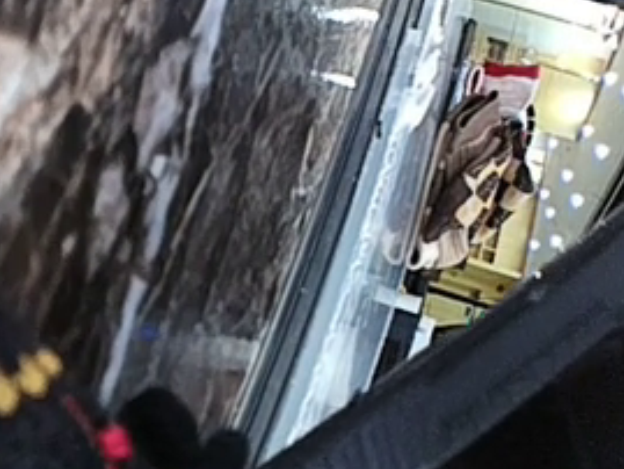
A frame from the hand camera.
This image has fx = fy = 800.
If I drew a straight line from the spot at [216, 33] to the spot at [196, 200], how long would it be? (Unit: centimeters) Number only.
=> 2.2
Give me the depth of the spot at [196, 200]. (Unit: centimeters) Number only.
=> 10.1
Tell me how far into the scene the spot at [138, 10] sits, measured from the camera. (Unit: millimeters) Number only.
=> 70
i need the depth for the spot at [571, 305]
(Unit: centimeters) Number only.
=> 8.3
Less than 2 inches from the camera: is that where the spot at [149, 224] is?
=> No
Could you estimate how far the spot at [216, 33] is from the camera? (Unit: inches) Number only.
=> 3.6
